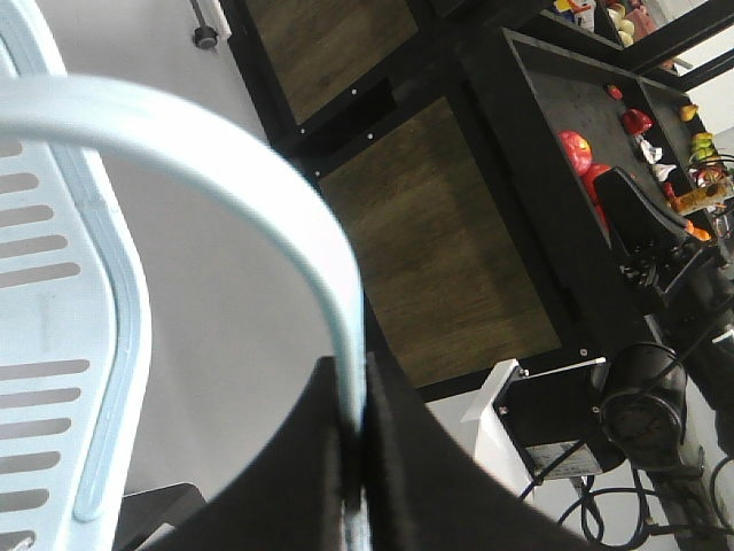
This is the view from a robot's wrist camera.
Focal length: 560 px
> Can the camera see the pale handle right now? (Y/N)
Y
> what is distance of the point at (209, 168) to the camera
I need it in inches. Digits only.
3.0
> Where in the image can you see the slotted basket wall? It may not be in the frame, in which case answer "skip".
(69, 288)
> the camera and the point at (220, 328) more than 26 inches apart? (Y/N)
Y
